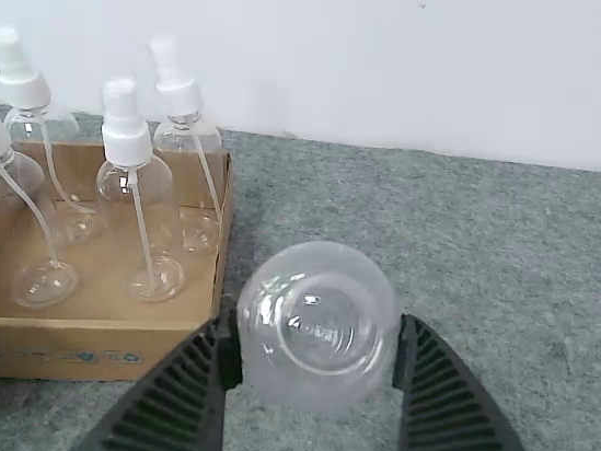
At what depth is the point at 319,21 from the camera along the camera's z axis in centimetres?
40.5

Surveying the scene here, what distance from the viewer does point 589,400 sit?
0.28 meters

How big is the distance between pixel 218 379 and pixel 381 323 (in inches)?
1.75

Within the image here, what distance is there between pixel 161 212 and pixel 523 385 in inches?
9.39

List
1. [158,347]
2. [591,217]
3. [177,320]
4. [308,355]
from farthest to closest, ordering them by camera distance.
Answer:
[591,217] → [177,320] → [158,347] → [308,355]

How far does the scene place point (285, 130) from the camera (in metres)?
0.47

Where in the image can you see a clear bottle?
[318, 320]

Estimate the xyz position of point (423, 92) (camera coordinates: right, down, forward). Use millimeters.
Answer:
(108, -117, 432)

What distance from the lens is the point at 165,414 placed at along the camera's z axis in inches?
3.62

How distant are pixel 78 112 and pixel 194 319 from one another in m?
0.28

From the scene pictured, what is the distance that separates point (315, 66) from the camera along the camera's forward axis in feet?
1.41

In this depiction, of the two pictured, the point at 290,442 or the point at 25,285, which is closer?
the point at 290,442

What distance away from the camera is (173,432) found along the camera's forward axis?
89 mm

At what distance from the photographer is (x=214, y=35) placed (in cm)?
42.4

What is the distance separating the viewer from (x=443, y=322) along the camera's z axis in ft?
1.05

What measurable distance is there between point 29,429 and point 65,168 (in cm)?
17.5

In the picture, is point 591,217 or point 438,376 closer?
point 438,376

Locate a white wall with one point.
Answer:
(400, 42)

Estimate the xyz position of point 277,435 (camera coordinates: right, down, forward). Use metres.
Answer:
(-0.012, 0.112, 0.264)

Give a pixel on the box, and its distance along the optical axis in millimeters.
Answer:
(72, 342), 254 millimeters
